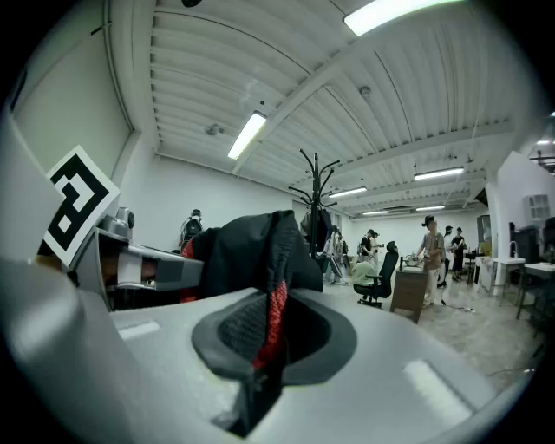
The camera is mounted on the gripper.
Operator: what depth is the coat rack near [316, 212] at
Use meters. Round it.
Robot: 0.8
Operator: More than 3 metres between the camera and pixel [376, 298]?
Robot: no
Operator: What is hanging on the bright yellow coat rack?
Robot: The coat rack is black, not yellow.
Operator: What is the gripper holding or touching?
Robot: It seems to be holding a piece of black and red fabric.
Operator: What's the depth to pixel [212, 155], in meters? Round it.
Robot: 2.7
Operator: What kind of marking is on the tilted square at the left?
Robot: A black-and-white blocky marker pattern
